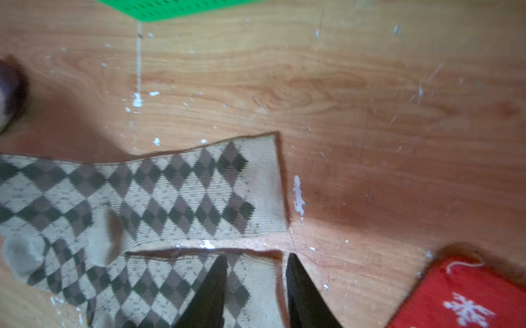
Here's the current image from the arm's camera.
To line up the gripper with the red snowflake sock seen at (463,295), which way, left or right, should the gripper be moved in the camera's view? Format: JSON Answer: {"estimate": "right"}
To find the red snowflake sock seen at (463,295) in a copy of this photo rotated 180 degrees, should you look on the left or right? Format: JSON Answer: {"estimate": "left"}
